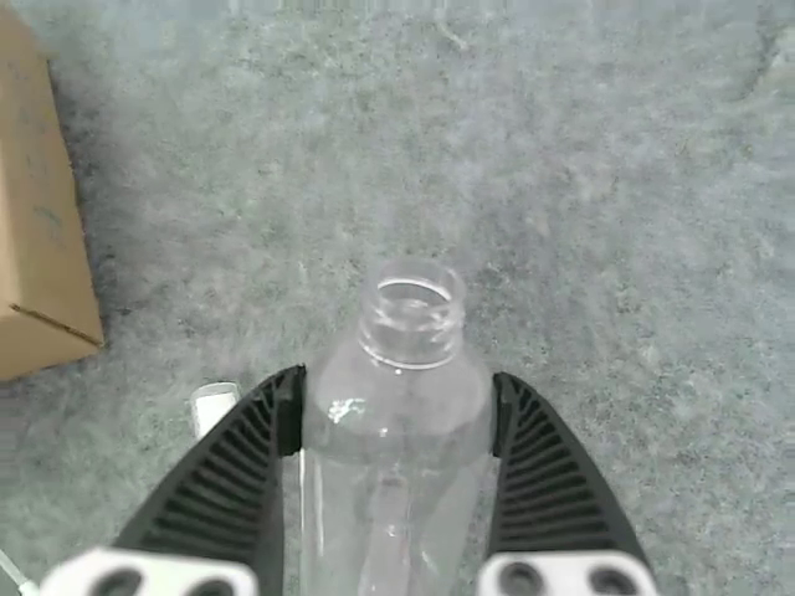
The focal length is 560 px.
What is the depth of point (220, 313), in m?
0.24
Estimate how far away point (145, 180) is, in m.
0.26
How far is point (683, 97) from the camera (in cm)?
28.1
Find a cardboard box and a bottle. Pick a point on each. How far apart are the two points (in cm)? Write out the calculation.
Cardboard box: pixel (51, 325), depth ≈ 19.6 cm
Bottle: pixel (399, 409), depth ≈ 11.4 cm
Offset in the image plane ≈ 12.4 cm
Depth offset = 19.6 - 11.4 = 8.2 cm
Total distance = √(offset in the image plane² + depth offset²) = √(12.4² + 8.2²) = 14.9 cm
